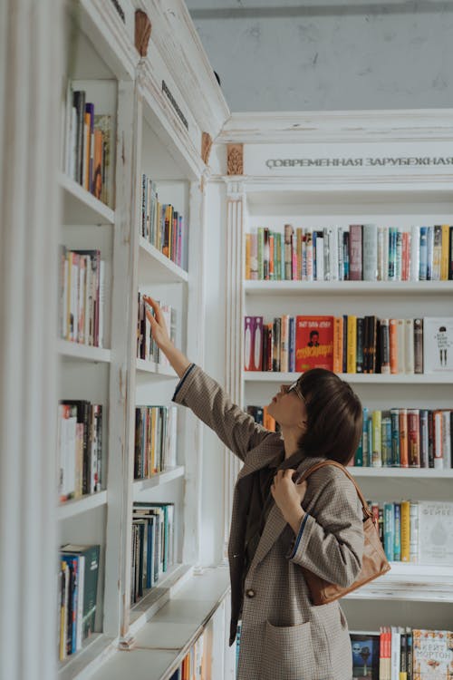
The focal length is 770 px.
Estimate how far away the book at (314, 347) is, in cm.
314.3
